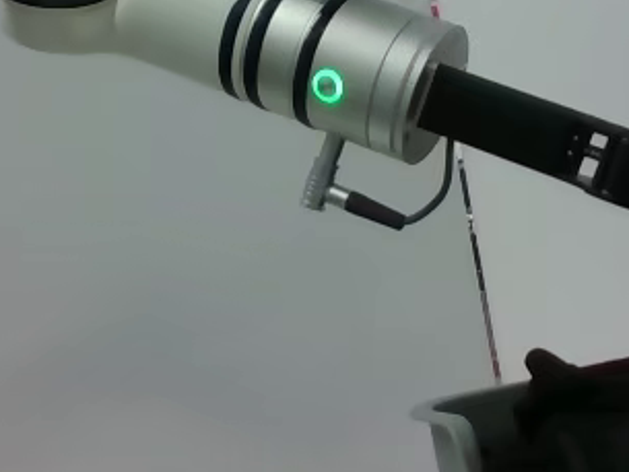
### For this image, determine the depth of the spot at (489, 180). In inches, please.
37.0 inches

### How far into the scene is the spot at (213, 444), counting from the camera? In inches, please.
34.6 inches

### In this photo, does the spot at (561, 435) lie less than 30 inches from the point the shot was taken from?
yes

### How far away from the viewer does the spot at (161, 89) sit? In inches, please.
34.6 inches

